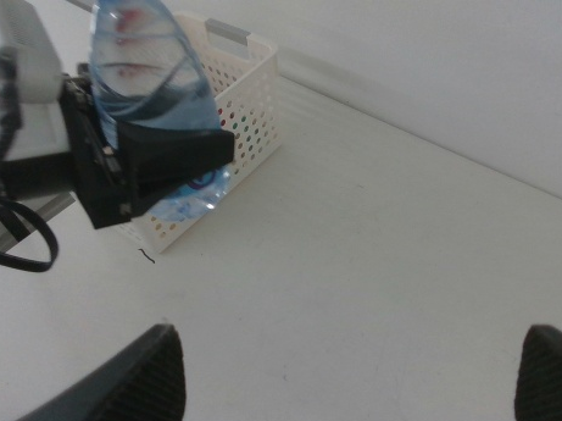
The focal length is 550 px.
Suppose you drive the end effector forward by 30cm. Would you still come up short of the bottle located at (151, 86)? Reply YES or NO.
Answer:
NO
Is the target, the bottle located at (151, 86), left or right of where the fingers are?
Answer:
left
